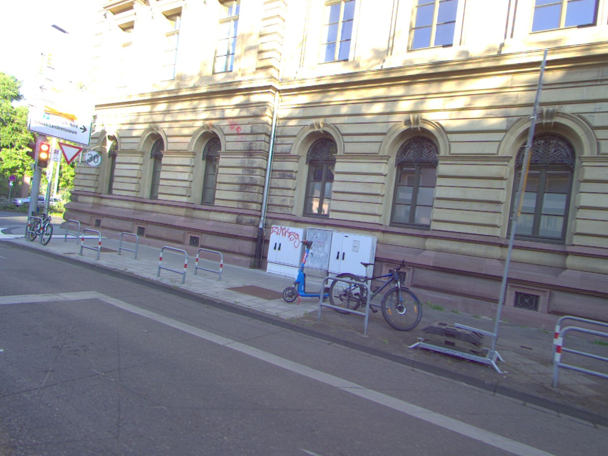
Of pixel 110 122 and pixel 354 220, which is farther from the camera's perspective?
pixel 110 122

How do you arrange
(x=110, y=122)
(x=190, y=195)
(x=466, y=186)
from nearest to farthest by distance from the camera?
(x=466, y=186) → (x=190, y=195) → (x=110, y=122)

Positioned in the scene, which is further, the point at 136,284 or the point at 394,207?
the point at 394,207

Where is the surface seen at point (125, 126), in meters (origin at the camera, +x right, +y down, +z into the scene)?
(-7.59, -4.16, 16.46)

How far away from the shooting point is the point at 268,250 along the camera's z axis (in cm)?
1187

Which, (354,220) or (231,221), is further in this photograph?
(231,221)

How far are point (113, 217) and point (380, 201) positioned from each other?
11.7 metres

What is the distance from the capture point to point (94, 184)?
1739 cm

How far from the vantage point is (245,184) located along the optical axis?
12331 millimetres

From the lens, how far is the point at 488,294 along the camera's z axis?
327 inches

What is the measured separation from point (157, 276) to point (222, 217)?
14.2 feet

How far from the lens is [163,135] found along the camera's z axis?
14.9 meters

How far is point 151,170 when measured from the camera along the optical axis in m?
16.0

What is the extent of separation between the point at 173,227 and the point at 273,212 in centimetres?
427

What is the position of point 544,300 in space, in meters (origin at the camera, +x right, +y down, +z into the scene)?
(5.16, 1.49, 7.76)

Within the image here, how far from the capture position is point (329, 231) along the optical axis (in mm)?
10193

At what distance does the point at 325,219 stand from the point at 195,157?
19.1ft

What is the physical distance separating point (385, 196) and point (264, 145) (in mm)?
4293

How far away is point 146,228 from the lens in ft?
48.6

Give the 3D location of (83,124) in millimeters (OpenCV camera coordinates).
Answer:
(-8232, -3721, 14580)

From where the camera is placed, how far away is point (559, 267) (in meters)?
8.00

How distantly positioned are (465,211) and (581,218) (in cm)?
232

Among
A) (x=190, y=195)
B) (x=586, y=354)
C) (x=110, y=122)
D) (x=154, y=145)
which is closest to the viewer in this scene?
(x=586, y=354)
